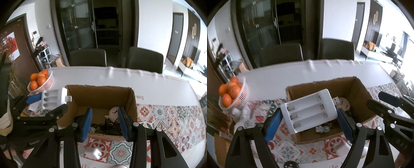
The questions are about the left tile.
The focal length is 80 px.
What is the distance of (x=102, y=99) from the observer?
0.30 metres

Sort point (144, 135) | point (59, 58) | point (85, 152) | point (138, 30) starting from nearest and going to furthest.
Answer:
point (144, 135) < point (85, 152) < point (138, 30) < point (59, 58)

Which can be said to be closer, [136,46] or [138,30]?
[138,30]

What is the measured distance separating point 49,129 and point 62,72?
25.83 inches

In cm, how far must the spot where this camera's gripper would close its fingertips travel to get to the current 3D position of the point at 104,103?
19.5

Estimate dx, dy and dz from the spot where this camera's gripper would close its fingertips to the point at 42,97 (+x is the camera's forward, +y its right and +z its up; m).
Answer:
(0.023, -0.156, 0.017)

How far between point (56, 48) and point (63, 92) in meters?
1.82

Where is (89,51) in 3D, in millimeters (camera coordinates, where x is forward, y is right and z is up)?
(614, -128, 313)

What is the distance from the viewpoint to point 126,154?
8.57 inches

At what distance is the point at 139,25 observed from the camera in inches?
32.45

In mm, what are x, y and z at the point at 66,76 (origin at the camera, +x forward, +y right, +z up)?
(568, -298, 101)

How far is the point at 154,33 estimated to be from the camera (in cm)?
84.6

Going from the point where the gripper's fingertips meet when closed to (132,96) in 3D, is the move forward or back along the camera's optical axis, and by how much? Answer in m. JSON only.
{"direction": "forward", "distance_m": 0.103}

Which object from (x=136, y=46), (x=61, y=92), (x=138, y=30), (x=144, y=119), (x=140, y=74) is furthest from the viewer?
(x=136, y=46)

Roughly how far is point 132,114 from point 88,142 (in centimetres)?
20.4

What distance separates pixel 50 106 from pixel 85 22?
1.51 metres

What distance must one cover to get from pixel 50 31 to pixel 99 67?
1581mm

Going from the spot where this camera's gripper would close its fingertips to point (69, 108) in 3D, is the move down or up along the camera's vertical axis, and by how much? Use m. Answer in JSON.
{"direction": "down", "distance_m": 0.043}

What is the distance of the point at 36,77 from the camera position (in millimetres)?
427

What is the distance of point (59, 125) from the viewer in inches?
8.27

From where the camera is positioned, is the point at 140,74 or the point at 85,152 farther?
the point at 140,74

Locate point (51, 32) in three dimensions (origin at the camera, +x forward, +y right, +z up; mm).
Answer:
(1067, -1100, 1189)

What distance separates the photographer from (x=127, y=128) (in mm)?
75

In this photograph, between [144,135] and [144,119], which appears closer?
[144,135]

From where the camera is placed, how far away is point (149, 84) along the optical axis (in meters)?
0.45

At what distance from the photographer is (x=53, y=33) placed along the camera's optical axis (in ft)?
3.59

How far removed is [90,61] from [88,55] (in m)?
0.06
